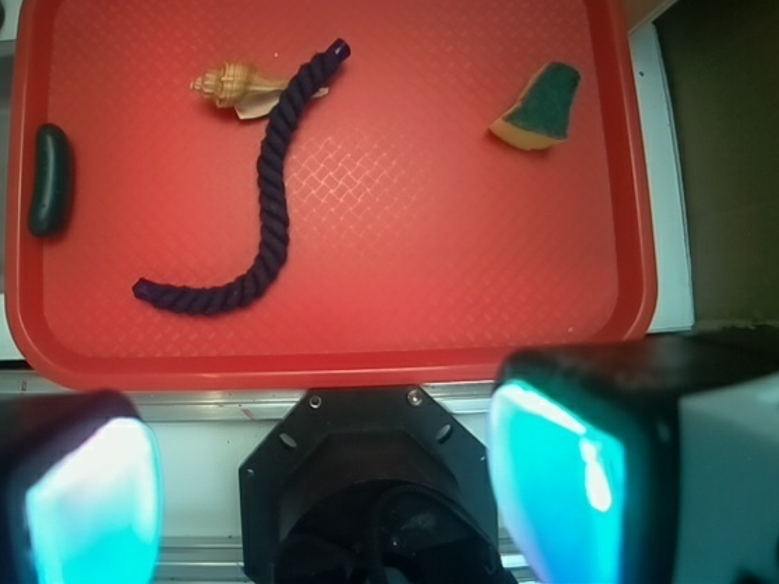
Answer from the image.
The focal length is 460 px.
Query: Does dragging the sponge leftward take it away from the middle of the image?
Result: No
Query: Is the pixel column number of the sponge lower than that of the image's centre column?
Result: No
